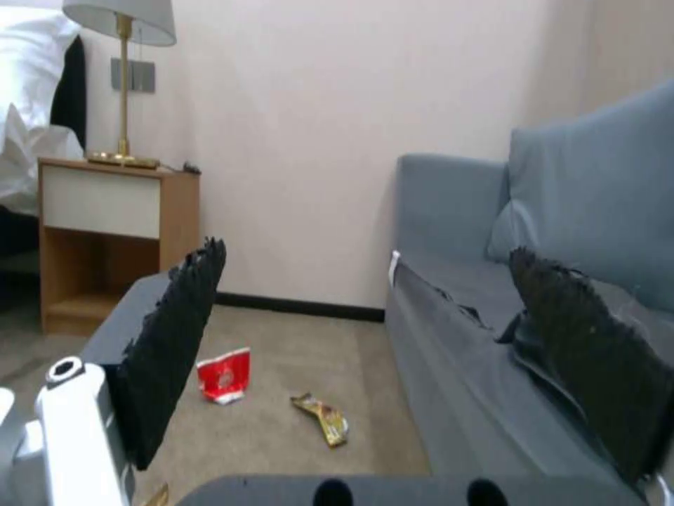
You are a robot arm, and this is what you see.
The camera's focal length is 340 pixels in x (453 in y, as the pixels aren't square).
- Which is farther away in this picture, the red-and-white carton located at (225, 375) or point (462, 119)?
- Point (462, 119) sits farther back.
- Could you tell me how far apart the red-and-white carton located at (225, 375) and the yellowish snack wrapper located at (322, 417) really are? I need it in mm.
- Best guess: 287 millimetres.
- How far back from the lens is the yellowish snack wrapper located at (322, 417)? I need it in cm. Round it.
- Its depth is about 88 centimetres.
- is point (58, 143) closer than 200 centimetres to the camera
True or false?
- true
